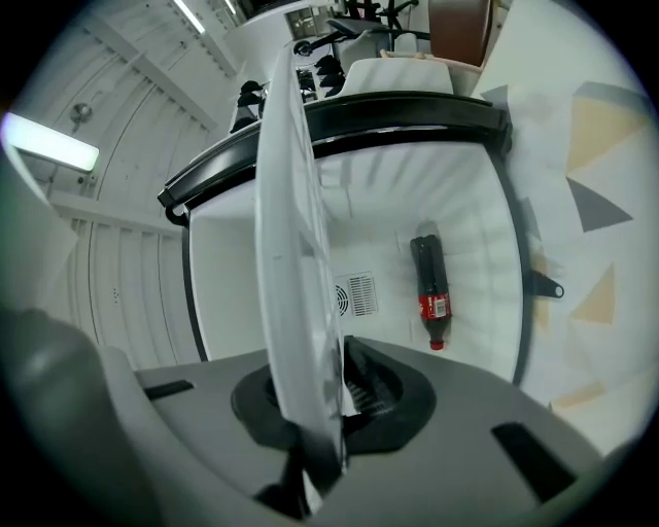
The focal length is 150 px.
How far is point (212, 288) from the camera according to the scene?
0.644ft

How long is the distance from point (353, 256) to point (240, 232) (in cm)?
22.6

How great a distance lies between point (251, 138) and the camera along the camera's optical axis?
117 millimetres

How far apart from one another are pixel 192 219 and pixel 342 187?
0.713 feet

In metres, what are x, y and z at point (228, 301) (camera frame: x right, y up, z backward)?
(-0.167, -0.062, -0.220)

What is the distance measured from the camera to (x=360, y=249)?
1.082 ft

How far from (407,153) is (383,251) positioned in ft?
0.695

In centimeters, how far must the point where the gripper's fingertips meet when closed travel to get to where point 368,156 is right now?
17.1

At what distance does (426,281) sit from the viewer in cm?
26.6

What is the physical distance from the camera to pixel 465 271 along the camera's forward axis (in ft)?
0.667

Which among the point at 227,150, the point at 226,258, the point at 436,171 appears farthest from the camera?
the point at 226,258

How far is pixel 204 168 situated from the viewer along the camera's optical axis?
131 millimetres

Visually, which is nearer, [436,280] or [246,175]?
[246,175]

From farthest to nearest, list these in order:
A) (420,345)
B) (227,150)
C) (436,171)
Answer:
(420,345) > (436,171) > (227,150)

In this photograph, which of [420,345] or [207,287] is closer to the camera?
[207,287]

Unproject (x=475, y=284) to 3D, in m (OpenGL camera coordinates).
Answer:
(0.215, -0.033, -0.184)

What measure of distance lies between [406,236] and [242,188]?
310mm

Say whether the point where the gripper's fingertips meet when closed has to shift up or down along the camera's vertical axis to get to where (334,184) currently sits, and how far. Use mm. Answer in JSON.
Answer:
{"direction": "up", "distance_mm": 149}

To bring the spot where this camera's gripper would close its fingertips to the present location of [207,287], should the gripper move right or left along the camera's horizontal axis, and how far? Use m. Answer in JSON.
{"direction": "left", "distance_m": 0.173}

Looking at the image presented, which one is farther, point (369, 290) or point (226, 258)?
point (369, 290)

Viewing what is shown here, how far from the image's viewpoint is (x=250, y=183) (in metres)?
0.153

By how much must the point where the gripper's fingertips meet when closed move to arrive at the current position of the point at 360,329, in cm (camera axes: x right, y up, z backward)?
(7.1, -9.5, -21.7)

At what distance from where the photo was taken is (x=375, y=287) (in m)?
0.324

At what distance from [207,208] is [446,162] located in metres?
0.310

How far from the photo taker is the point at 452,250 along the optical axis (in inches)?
9.11

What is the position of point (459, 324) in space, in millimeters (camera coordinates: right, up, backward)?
(230, -112, -223)

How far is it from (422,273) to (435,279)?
2.6 cm
